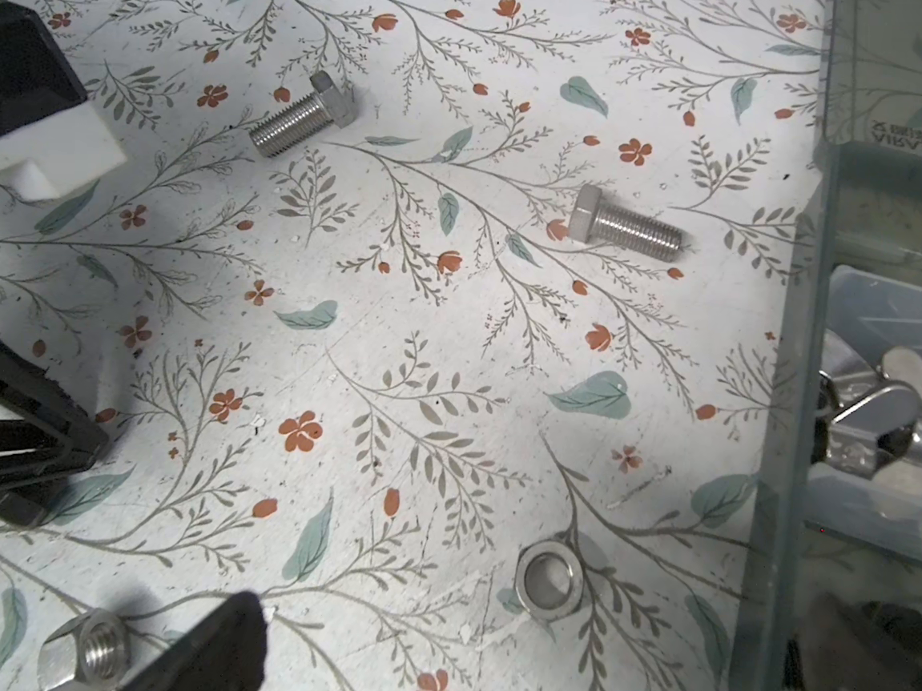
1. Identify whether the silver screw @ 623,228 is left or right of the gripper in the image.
right
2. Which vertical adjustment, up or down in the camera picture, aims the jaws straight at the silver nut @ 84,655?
down
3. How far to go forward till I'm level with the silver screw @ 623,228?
17.0 cm
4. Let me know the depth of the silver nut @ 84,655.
17.1 cm
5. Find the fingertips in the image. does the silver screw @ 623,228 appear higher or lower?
higher
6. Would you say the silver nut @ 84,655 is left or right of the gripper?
left
